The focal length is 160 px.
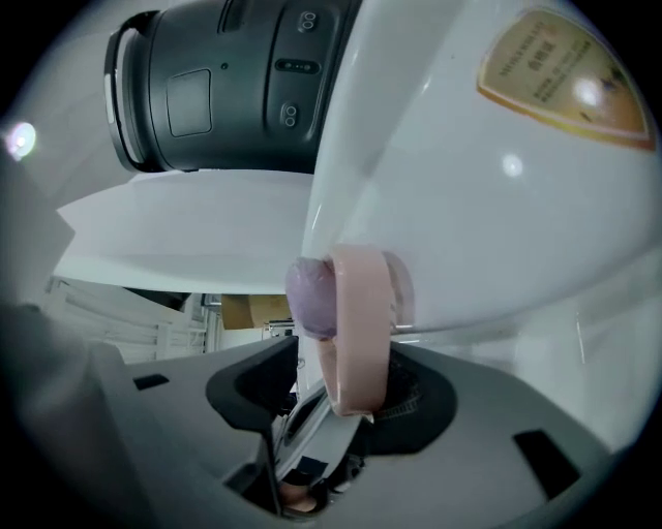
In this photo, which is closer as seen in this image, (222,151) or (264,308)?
(222,151)

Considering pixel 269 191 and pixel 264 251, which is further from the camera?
pixel 269 191

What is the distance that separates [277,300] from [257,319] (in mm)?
229

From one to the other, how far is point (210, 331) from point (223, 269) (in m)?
2.985

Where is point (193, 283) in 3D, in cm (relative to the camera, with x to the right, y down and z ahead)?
(-31.9, 5.1, 29.5)

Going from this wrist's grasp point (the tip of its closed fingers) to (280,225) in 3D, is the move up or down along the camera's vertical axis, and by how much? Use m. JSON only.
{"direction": "up", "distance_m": 0.118}

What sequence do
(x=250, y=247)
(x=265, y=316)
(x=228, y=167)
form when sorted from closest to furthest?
(x=250, y=247) < (x=228, y=167) < (x=265, y=316)

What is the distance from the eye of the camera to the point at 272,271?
0.285 m

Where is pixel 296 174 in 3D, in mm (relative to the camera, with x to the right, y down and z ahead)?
(-83, -212, 343)

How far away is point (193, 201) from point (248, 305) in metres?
1.091

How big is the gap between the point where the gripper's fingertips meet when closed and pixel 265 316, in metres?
1.236

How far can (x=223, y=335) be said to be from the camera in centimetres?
236.3

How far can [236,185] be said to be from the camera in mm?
289

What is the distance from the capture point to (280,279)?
1.059ft

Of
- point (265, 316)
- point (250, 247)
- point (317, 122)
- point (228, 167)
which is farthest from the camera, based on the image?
point (265, 316)

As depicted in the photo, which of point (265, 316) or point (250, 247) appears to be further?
point (265, 316)

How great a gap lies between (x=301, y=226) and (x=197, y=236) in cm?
18.8

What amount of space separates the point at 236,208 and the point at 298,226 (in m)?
0.128

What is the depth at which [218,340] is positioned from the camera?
90.53 inches

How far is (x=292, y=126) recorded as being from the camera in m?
0.294

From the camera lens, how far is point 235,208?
0.263 meters

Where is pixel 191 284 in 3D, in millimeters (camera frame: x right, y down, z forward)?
(-330, 54, 298)

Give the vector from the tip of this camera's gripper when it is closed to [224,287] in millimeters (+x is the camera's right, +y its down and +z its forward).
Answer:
(-249, 10, 227)

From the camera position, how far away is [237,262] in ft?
0.802

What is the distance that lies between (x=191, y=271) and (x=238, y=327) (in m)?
0.998

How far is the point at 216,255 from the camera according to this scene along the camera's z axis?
221 millimetres
